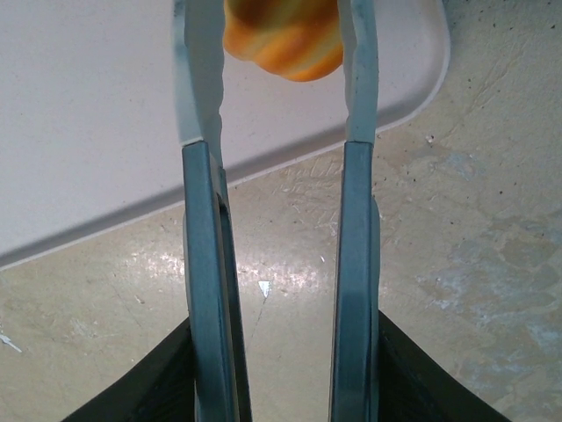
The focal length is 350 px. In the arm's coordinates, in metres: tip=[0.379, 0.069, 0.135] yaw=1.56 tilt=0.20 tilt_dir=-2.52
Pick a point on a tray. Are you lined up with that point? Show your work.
Tray: pixel (90, 157)
Where the gripper would land: (311, 196)
Offset right in the picture ≈ -0.143 m
Offset up in the picture ≈ 0.025 m
Picture right, in the arm's axes = (cos(yaw), sin(yaw)) = (cos(1.56), sin(1.56)) = (0.011, 1.000)
Picture up, in the arm's axes = (-sin(yaw), cos(yaw)) = (-1.000, 0.011)
Move = offset right × picture right + offset up × picture up = -0.143 × (0.011, 1.000) + 0.025 × (-1.000, 0.011) = (-0.027, -0.143) m
Goal = tip + move = (0.379, 0.069) + (-0.027, -0.143) = (0.352, -0.074) m
Distance to move = √((-0.027)² + (-0.143)²) = 0.146 m
Lined up (within 0.02 m)? 0.146 ≥ 0.02, so no
